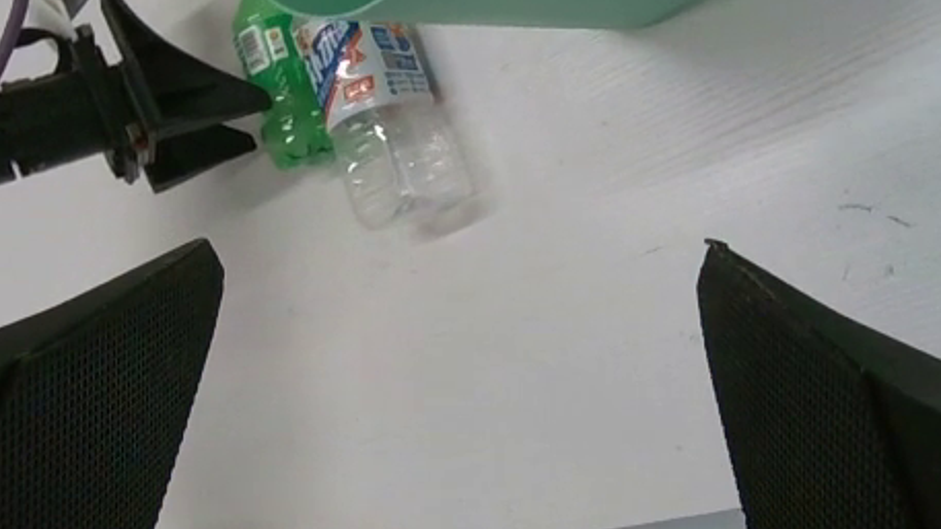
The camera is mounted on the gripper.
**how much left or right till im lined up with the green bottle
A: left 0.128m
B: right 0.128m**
A

